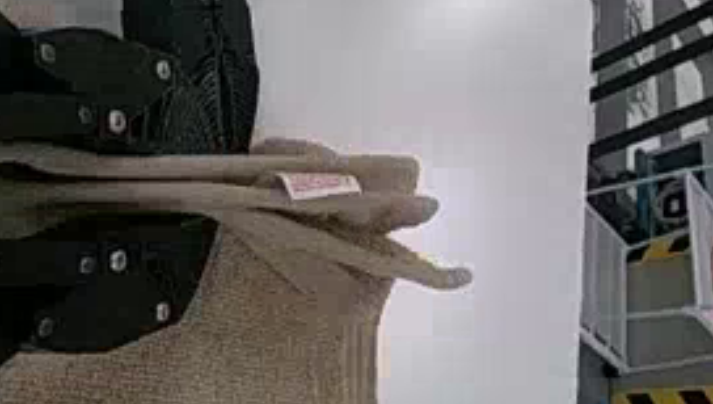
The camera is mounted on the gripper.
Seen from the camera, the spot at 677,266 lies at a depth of 2.08 metres.
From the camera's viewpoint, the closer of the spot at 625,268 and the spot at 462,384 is the spot at 462,384.
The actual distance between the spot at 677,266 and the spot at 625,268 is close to 0.20 metres.
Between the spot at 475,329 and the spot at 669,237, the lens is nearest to the spot at 475,329.
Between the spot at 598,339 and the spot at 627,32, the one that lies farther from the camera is the spot at 627,32.
